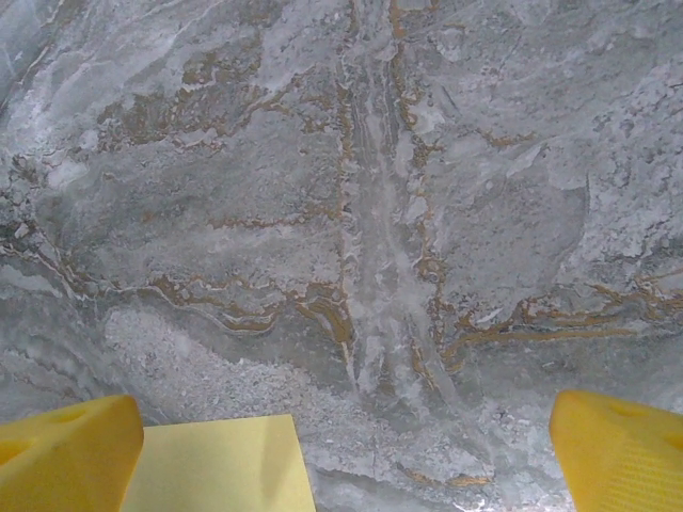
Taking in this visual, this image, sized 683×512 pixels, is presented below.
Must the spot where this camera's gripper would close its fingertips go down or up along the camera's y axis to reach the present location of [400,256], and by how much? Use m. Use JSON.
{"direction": "up", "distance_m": 0.035}

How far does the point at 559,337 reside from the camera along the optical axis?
0.487 ft

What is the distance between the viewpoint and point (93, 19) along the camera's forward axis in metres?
0.24

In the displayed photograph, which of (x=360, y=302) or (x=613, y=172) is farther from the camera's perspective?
(x=360, y=302)

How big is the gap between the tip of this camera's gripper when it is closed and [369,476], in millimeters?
111

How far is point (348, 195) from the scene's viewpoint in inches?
7.03

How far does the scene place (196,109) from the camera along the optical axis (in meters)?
0.21

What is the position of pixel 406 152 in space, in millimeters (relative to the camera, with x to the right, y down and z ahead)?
(25, -42, 167)

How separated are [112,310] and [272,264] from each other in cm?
12.1

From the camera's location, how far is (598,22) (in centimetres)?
13.6

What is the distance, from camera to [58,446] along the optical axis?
0.227 feet

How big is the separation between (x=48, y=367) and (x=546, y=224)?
0.32 m

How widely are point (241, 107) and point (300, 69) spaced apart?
0.114 ft

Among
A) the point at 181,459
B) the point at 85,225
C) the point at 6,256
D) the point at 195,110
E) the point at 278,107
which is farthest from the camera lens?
the point at 6,256

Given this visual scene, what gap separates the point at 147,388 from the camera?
24.1cm

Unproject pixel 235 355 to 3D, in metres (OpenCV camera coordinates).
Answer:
(-0.055, 0.051, 0.212)

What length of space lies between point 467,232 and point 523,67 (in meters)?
0.06

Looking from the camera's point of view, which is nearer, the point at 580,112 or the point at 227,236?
the point at 580,112

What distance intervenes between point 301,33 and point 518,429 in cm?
18.6

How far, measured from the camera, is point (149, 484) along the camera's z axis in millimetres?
245

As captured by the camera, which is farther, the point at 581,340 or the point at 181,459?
the point at 181,459

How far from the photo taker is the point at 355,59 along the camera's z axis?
0.17 meters

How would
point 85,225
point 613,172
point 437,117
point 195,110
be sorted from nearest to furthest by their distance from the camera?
point 613,172 < point 437,117 < point 195,110 < point 85,225

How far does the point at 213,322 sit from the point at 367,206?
0.339ft

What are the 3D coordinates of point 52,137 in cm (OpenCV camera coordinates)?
(-18.3, -7.5, 26.0)

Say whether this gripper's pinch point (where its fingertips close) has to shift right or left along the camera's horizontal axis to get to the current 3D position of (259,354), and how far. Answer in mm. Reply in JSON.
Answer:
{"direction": "left", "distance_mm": 42}

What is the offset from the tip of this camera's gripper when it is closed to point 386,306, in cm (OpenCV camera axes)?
(1.7, -1.4, 8.2)
